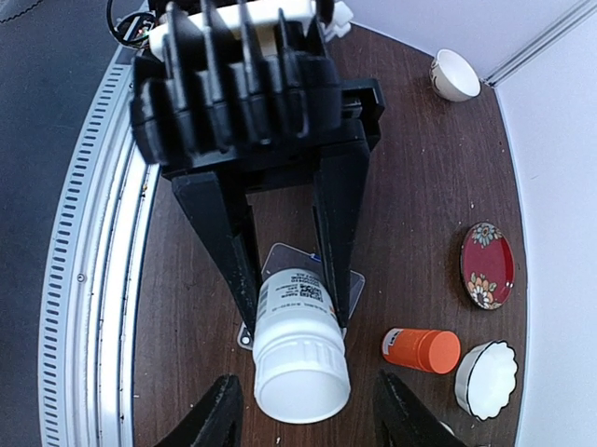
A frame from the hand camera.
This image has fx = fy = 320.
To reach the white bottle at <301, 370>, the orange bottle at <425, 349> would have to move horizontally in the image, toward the left.
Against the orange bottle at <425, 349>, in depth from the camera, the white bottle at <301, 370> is closer.
